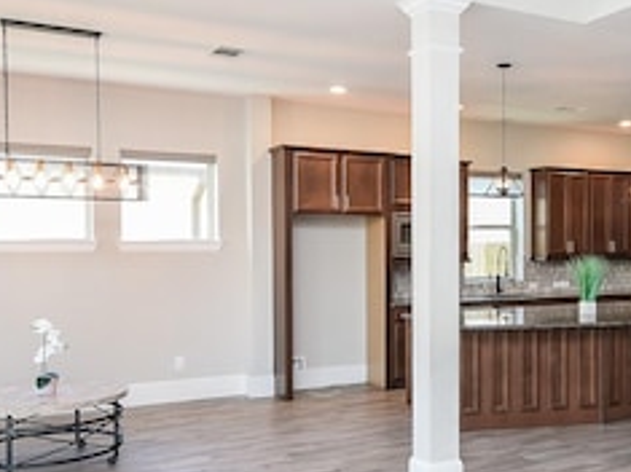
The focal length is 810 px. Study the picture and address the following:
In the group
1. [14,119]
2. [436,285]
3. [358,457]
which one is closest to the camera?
[436,285]

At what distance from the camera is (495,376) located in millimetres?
6102

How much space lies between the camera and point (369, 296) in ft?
28.1

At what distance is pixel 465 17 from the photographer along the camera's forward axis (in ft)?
16.4

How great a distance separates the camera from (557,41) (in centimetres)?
554

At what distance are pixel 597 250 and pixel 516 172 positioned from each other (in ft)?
4.49

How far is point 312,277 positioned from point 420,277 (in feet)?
12.6

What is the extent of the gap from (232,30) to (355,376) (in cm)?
414

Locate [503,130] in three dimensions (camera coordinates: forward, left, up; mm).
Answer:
(9125, -2181, 1216)

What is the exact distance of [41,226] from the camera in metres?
7.65

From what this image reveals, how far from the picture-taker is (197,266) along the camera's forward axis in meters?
8.09

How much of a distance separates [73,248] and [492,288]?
4.43 meters

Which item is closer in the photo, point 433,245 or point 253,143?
point 433,245

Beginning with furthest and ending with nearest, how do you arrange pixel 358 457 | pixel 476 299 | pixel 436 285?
1. pixel 476 299
2. pixel 358 457
3. pixel 436 285

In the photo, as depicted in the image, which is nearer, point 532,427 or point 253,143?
point 532,427

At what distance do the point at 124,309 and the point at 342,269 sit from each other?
7.04 feet

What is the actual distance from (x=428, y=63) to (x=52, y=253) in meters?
4.26

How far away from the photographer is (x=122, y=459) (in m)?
5.79

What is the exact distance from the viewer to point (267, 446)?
5963 millimetres

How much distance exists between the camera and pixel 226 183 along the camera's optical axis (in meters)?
8.19

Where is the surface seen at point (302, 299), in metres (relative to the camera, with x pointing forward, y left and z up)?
(8.42, 0.08, -0.65)

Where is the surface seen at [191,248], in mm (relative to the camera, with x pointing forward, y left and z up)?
(8074, 1097, -133)
